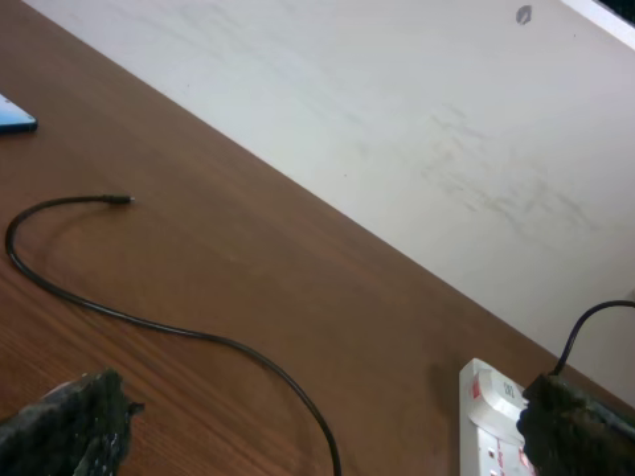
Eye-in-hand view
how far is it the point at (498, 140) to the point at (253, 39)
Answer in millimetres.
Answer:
The distance of the point at (498, 140) from the point at (253, 39) is about 352 mm.
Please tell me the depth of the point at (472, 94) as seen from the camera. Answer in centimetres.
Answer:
From where the picture was taken, the point at (472, 94) is about 53.2 cm away.
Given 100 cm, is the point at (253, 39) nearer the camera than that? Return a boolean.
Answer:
true
